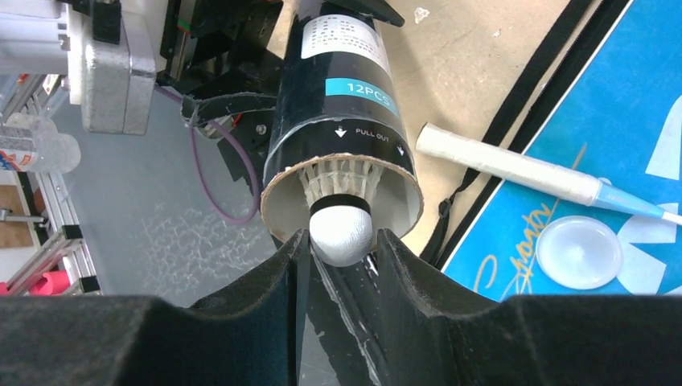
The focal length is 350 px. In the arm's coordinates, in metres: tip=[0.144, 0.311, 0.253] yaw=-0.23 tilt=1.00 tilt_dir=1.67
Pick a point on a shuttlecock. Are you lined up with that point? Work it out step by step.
Shuttlecock: at (341, 230)
Going straight down, the gripper lands at: (343, 234)
Offset right in the picture ≈ 0.008 m
Offset up in the picture ≈ 0.003 m
Picture right, in the arm's axes = (cos(yaw), sin(yaw)) = (cos(-0.23), sin(-0.23)) = (0.974, -0.228)
Picture up, in the arm's axes = (-sin(yaw), cos(yaw)) = (0.228, 0.974)
Move = offset right × picture right + offset up × picture up = 0.008 × (0.974, -0.228) + 0.003 × (0.228, 0.974) = (0.008, 0.001) m
New position = tip + move = (0.144, 0.311) + (0.008, 0.001) = (0.152, 0.312) m
Length of the move = √(0.008² + 0.001²) = 0.008 m
Lined up (within 0.02 m)? 0.008 < 0.02, so yes
